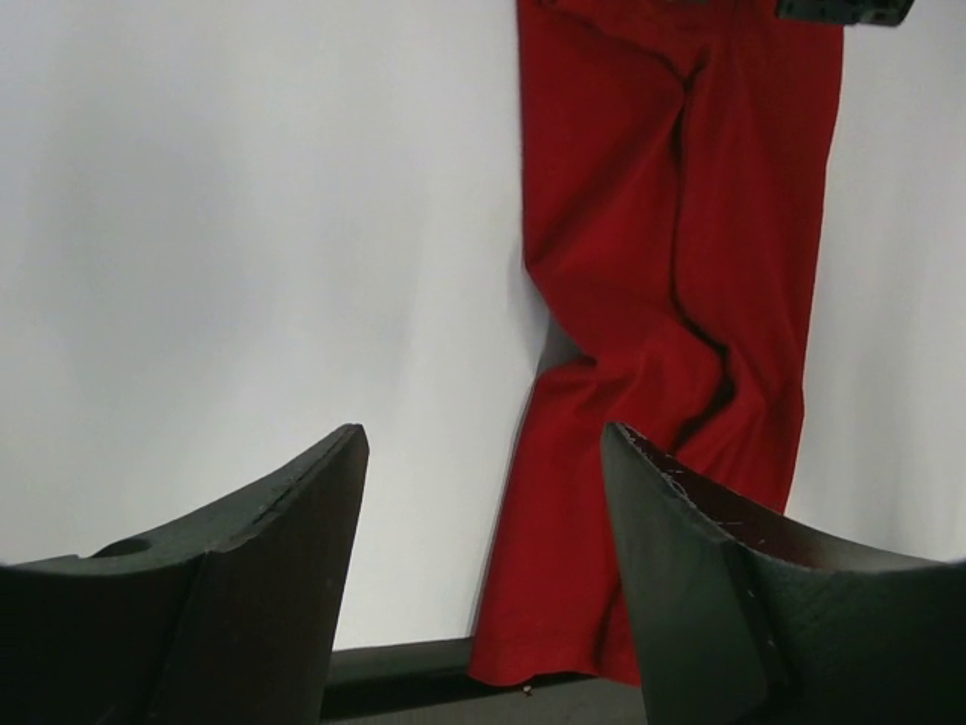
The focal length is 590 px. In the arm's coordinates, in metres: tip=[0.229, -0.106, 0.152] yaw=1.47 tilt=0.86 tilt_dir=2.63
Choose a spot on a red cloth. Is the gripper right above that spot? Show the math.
Red cloth: pixel (679, 120)
Going straight down, the gripper lands at: (355, 365)
Gap right in the image: about 0.182 m
Gap up in the image: about 0.128 m
Image right, in the arm's axes = (cos(yaw), sin(yaw)) = (cos(1.47), sin(1.47)) = (0.101, 0.995)
Image up, in the arm's axes = (-sin(yaw), cos(yaw)) = (-0.995, 0.101)
Move = gap right * image right + gap up * image up = 0.182 * (0.101, 0.995) + 0.128 * (-0.995, 0.101) = (-0.109, 0.194) m
New position = tip + move = (0.229, -0.106) + (-0.109, 0.194) = (0.120, 0.088) m
Length of the move = sqrt((-0.109)^2 + 0.194^2) = 0.223 m
Lined up (within 0.02 m)? 0.223 >= 0.02, so no
